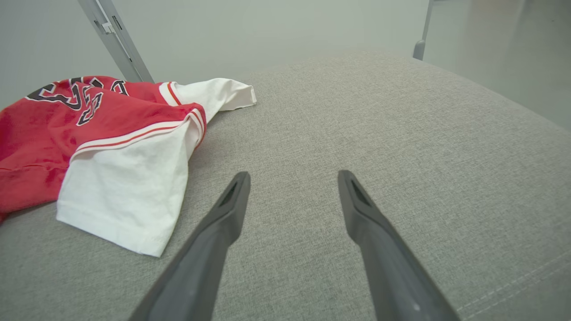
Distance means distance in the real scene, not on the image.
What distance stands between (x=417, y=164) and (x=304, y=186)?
109 millimetres

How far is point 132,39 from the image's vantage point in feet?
2.00

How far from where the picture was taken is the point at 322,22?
2.321ft

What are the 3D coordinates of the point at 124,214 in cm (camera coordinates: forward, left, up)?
(19.2, 14.2, -4.8)

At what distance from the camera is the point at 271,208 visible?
0.625 ft

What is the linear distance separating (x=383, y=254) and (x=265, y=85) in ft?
1.12

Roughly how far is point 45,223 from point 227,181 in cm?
18.6

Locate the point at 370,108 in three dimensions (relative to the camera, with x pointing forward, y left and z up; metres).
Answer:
(0.276, -0.109, 0.065)

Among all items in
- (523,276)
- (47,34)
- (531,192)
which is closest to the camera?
(523,276)

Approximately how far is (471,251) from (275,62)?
0.73 meters

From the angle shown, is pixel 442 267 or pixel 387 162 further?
pixel 387 162

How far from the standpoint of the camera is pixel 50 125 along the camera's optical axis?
253 mm

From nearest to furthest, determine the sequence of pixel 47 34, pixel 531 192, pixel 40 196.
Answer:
pixel 531 192 → pixel 40 196 → pixel 47 34

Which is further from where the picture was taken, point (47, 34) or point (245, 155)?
point (47, 34)

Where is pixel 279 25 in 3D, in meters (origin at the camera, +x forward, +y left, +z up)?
(0.683, 0.016, 0.421)

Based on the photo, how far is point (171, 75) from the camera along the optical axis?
693 millimetres

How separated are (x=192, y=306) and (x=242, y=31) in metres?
0.76

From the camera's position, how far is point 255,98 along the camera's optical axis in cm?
30.9

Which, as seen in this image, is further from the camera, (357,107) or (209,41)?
(209,41)

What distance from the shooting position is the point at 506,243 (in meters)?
0.15

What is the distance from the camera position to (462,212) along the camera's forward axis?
6.77 inches

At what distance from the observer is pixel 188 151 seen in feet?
0.66

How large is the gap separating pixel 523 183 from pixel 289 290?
0.22 meters
